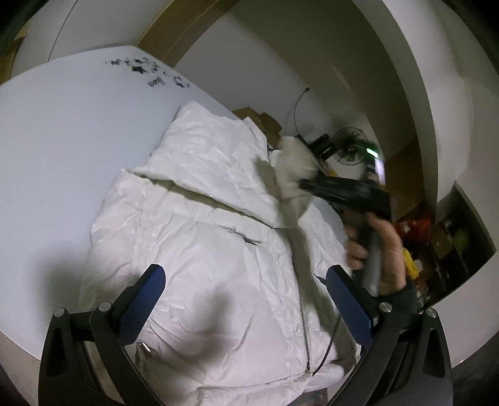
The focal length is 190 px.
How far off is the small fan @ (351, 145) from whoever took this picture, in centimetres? 168.6
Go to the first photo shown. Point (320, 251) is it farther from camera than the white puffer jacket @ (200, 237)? Yes
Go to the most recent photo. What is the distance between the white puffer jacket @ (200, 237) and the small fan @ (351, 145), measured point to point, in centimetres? 199.5
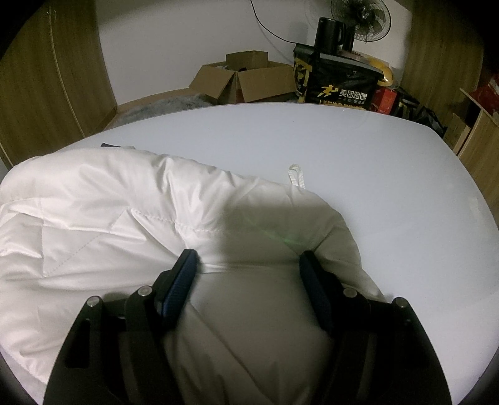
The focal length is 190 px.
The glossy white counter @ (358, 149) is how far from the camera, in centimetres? 20.9
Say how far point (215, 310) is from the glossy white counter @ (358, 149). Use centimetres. 23.6
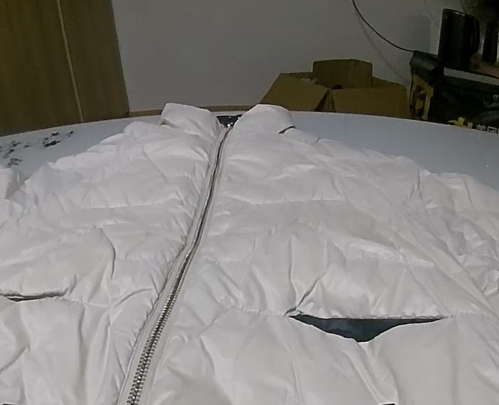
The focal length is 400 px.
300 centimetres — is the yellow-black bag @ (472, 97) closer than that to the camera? Yes
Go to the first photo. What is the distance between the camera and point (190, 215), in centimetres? 20.9
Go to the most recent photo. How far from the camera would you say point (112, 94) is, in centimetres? 183.1
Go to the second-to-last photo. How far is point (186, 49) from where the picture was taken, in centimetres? 96.7
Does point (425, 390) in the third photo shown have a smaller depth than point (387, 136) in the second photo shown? Yes
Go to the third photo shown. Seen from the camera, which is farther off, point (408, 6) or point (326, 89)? point (408, 6)
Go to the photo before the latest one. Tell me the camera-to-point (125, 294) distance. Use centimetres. 10.0
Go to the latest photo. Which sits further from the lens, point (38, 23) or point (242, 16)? point (242, 16)
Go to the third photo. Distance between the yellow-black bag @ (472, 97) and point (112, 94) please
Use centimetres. 158.9
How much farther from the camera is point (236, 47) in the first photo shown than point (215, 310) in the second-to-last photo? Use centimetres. 118.3
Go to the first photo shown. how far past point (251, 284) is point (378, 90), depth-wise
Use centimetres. 127.1
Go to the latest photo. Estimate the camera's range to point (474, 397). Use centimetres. 16.6
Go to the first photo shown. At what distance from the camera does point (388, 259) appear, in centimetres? 19.8
